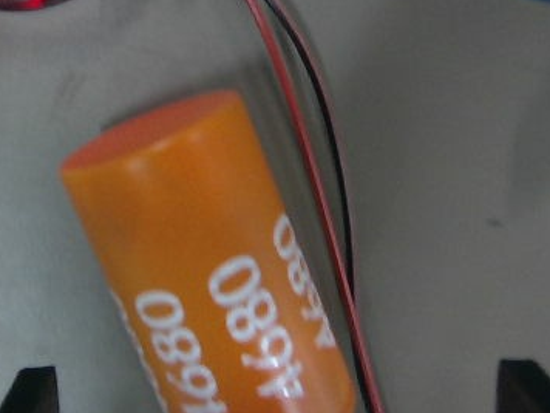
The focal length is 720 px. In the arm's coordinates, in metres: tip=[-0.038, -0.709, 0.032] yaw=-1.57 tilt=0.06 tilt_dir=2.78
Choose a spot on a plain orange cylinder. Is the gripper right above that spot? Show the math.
Plain orange cylinder: at (175, 197)
Spot straight below the gripper: (271, 379)
Gap right in the picture ~ -0.020 m
Gap up in the picture ~ 0.044 m
Picture right, in the arm's axes = (cos(yaw), sin(yaw)) = (cos(-1.57), sin(-1.57)) = (0.001, -1.000)
Picture up, in the arm's axes = (-sin(yaw), cos(yaw)) = (1.000, 0.001)
Move = gap right * picture right + gap up * picture up = -0.020 * (0.001, -1.000) + 0.044 * (1.000, 0.001) = (0.044, 0.020) m
Target = tip + move = (-0.038, -0.709) + (0.044, 0.020) = (0.006, -0.689) m
Length of the move = sqrt(0.044**2 + 0.020**2) = 0.048 m
Lined up (within 0.02 m)? 0.048 >= 0.02, so no
